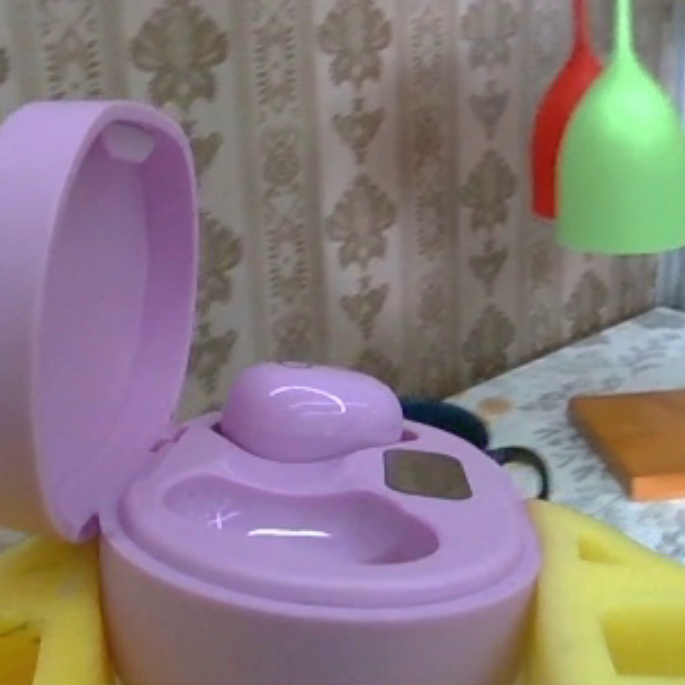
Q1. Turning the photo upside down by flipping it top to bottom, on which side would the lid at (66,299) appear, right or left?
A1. left

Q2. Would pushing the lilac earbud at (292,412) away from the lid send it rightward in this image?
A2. yes

